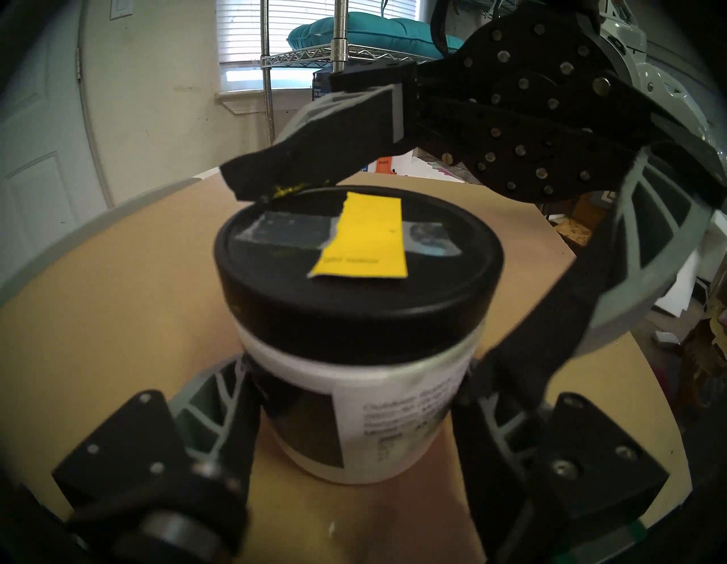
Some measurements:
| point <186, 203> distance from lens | 0.289 m. |
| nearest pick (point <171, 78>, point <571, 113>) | Point <571, 113>. |
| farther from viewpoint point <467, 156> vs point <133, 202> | Point <133, 202>. |
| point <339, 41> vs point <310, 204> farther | Point <339, 41>. |
